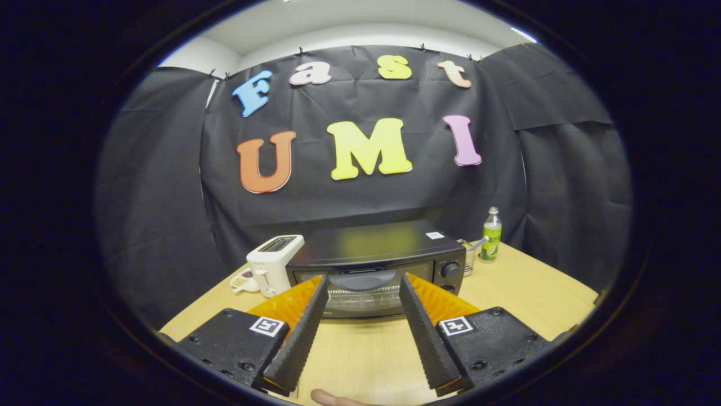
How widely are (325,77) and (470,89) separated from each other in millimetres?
881

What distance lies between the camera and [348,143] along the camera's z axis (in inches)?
30.33

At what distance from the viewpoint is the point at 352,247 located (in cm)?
34.2

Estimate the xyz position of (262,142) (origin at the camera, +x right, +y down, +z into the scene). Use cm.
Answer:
(-50.2, -38.0, 75.3)

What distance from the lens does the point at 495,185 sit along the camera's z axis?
773 mm

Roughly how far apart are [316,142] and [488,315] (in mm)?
864

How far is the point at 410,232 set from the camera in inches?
15.82

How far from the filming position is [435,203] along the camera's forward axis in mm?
756

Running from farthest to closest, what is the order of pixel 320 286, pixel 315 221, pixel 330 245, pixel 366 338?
1. pixel 315 221
2. pixel 330 245
3. pixel 366 338
4. pixel 320 286

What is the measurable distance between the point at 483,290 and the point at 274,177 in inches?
35.37

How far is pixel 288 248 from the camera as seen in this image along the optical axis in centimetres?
41.9

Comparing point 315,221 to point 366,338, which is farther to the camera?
point 315,221

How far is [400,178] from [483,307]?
0.629m

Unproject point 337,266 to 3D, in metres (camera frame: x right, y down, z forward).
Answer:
(-0.043, 0.100, 0.272)

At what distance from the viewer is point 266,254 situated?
386mm

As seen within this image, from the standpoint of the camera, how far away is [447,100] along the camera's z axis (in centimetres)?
77.7

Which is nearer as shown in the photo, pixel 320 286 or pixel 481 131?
pixel 320 286

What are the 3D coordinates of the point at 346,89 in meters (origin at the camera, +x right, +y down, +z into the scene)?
(-0.099, -0.731, 0.777)

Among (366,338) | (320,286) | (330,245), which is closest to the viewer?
(320,286)

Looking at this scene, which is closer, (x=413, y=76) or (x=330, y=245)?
(x=330, y=245)

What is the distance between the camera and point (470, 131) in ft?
2.483

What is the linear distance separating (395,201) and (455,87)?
0.922m

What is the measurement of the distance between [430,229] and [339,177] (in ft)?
1.588
